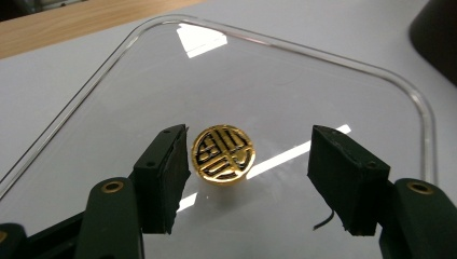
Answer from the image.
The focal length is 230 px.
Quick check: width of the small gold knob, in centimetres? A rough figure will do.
~3cm
